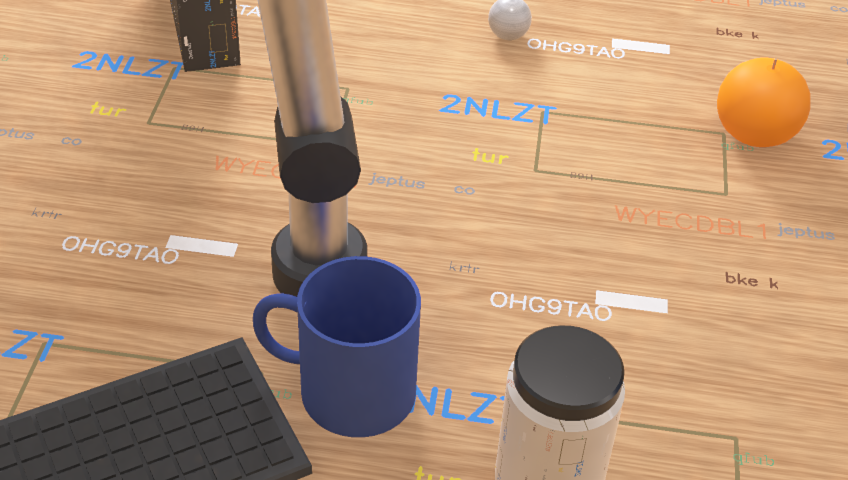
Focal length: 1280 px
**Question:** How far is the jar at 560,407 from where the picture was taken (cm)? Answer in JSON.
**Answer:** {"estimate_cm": 78.4}

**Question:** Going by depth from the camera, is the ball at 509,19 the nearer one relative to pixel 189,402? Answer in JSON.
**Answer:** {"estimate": false}

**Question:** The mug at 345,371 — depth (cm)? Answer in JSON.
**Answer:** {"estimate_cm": 86.6}

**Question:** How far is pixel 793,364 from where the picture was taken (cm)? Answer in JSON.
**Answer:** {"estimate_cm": 98.2}

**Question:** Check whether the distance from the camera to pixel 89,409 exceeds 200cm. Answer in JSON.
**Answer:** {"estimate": false}

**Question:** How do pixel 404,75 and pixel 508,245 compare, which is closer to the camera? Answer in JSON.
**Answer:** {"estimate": "pixel 508,245"}

